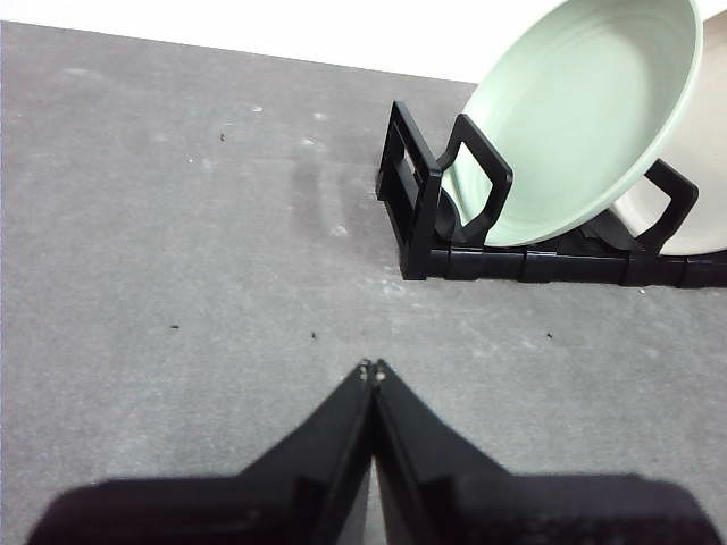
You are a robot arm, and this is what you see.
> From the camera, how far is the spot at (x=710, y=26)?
40.6 cm
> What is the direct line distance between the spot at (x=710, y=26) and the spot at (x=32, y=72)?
61.0 cm
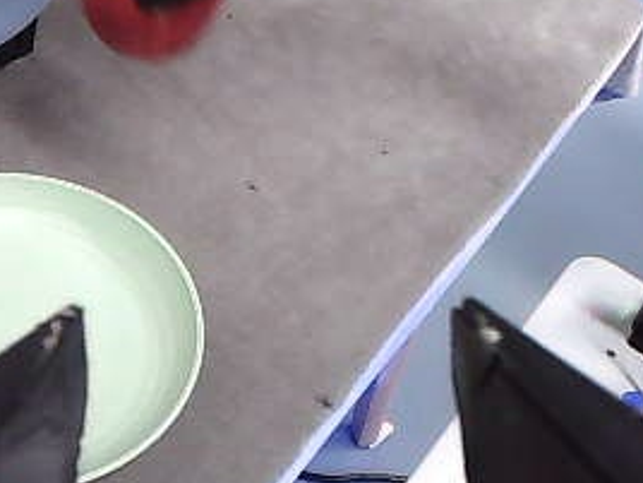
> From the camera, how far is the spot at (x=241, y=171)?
71.0 cm
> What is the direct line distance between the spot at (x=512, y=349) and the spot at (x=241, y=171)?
59.9 cm
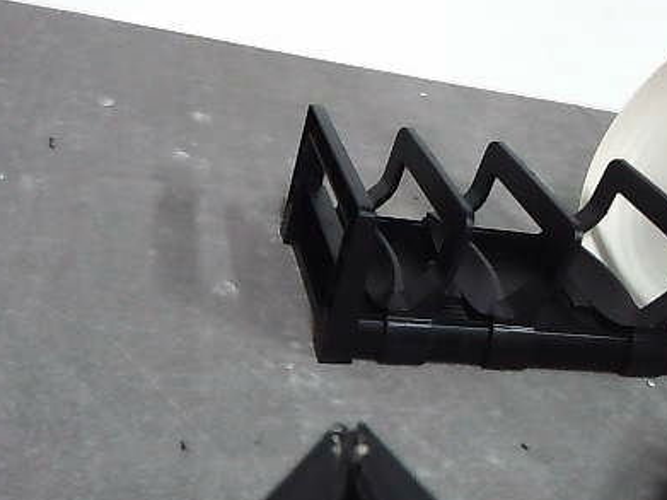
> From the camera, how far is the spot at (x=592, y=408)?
37.0 cm
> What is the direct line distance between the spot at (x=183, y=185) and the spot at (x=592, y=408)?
26.4 cm
